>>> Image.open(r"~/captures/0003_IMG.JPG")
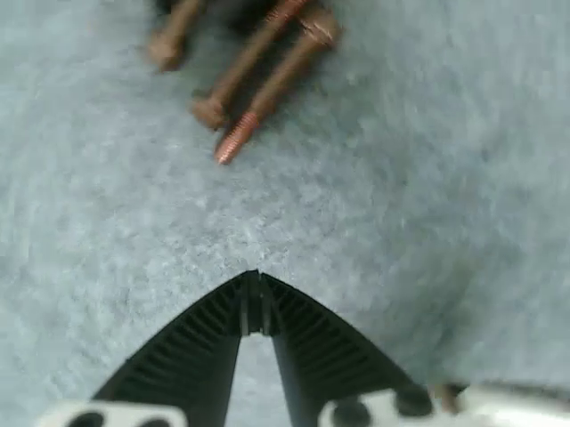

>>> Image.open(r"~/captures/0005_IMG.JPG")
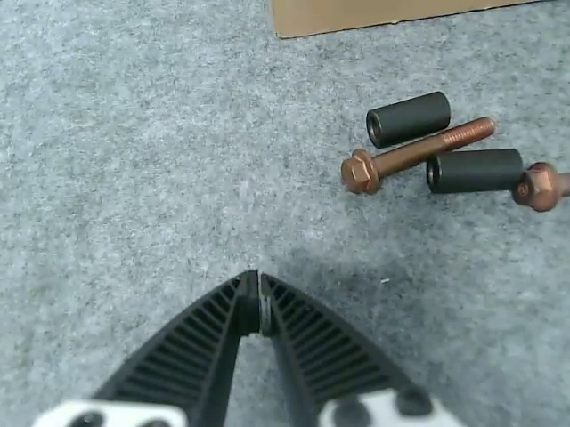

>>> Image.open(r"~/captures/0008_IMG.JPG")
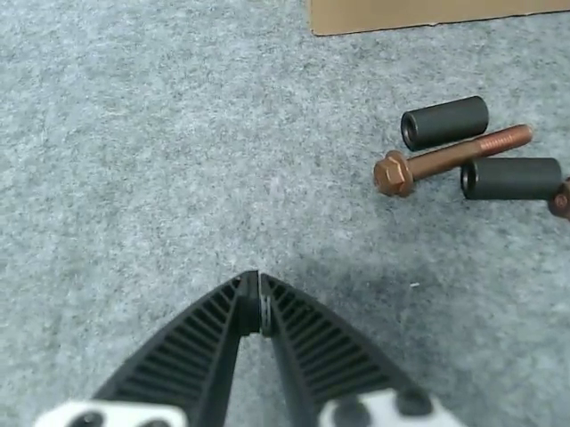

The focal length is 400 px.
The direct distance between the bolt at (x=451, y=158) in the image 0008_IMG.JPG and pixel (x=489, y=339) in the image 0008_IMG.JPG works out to 3.0 in.
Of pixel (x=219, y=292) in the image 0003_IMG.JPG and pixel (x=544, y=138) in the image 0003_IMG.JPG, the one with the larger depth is pixel (x=544, y=138) in the image 0003_IMG.JPG.
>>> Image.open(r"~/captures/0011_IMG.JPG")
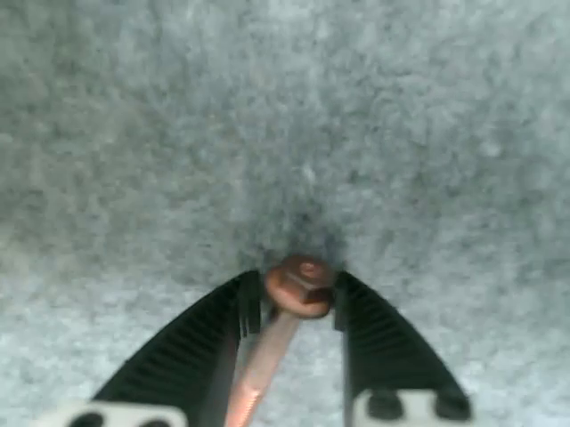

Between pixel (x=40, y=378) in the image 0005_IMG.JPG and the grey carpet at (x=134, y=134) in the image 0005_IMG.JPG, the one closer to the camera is pixel (x=40, y=378) in the image 0005_IMG.JPG.
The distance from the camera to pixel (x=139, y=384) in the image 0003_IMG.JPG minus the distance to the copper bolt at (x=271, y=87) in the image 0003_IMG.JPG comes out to -3.2 in.
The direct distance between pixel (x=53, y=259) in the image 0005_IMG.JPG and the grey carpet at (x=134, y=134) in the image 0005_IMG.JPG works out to 2.8 in.
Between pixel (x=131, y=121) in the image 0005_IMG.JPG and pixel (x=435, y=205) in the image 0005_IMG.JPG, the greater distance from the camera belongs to pixel (x=131, y=121) in the image 0005_IMG.JPG.
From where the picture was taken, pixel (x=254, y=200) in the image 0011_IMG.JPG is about 4.6 in away.
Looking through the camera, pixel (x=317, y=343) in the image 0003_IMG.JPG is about 3.8 in away.
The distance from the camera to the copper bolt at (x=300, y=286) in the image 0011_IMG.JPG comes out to 4.4 in.
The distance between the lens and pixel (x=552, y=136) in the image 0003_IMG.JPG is 6.7 in.
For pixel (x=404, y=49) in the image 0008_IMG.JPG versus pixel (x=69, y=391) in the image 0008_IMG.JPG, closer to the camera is pixel (x=69, y=391) in the image 0008_IMG.JPG.
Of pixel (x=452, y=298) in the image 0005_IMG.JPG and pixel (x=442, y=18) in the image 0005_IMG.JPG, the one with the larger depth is pixel (x=442, y=18) in the image 0005_IMG.JPG.
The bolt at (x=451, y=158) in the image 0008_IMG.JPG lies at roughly 7.0 in from the camera.
